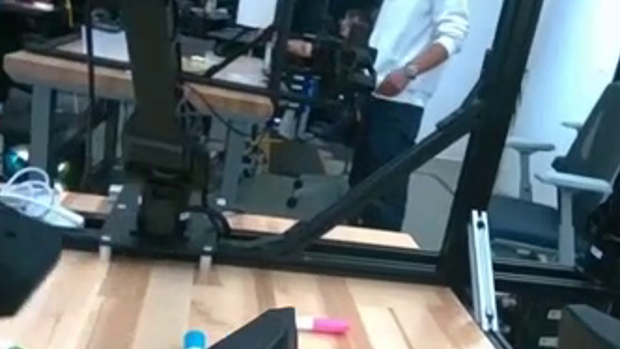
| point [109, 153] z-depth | 3.1 metres |
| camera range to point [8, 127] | 2.5 metres |
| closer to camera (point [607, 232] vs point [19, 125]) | point [607, 232] |
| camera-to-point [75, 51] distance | 2.1 metres |
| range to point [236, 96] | 2.1 metres |
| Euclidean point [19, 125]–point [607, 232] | 2.4 metres |
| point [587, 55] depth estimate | 3.7 metres |
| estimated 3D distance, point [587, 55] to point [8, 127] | 3.2 metres |
